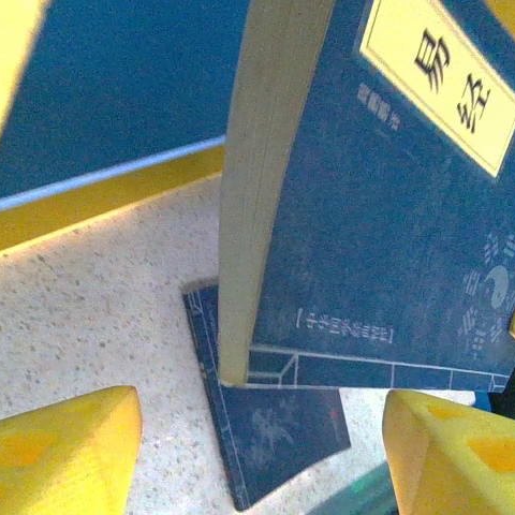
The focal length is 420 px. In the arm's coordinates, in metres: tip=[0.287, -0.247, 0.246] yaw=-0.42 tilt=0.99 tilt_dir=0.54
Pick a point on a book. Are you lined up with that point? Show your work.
Book: at (411, 177)
Spot straight below the gripper: (24, 386)
Error right in the picture ≈ 0.043 m
Error up in the picture ≈ 0.064 m
Picture right, in the arm's axes = (cos(yaw), sin(yaw)) = (cos(-0.42), sin(-0.42)) = (0.913, -0.408)
Picture up, in the arm's axes = (-sin(yaw), cos(yaw)) = (0.408, 0.913)
Move = error right × picture right + error up × picture up = 0.043 × (0.913, -0.408) + 0.064 × (0.408, 0.913) = (0.065, 0.041) m
Target = tip + move = (0.287, -0.247) + (0.065, 0.041) = (0.352, -0.206) m
Distance to move = √(0.065² + 0.041²) = 0.077 m
Lined up (within 0.02 m)? 0.077 ≥ 0.02, so no
